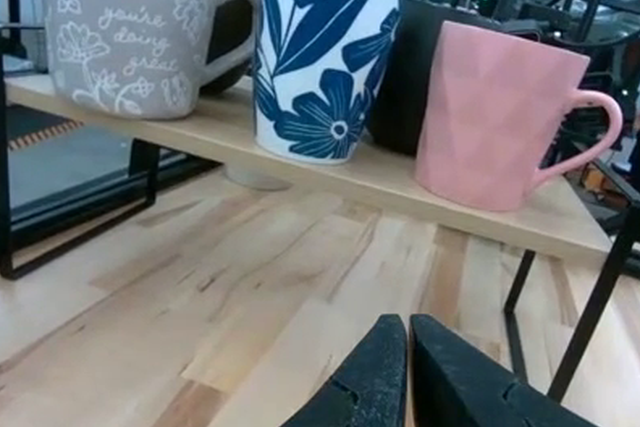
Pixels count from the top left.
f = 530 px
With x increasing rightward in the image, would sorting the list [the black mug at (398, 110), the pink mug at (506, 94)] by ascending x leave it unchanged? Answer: yes
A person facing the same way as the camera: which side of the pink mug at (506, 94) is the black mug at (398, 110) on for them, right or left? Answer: left
